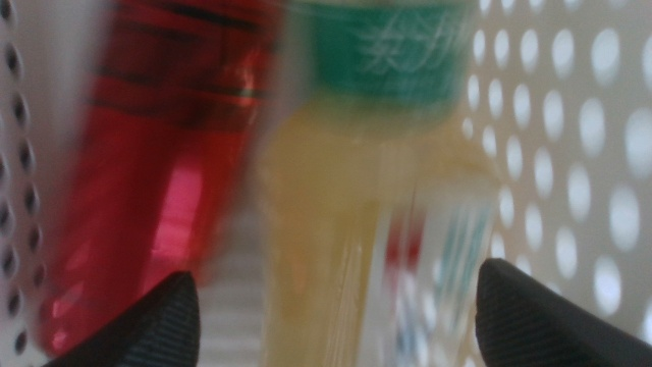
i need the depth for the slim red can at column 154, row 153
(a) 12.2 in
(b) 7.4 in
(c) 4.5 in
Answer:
b
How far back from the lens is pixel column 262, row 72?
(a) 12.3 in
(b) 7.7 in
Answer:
b
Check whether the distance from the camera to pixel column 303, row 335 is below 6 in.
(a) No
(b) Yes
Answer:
a
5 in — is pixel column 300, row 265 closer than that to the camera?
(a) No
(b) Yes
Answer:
a
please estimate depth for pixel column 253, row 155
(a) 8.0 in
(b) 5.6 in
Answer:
a
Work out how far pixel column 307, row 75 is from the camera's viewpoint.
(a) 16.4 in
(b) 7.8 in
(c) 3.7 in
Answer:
b
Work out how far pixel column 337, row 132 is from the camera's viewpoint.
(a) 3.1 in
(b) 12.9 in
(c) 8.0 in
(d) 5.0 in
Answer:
c
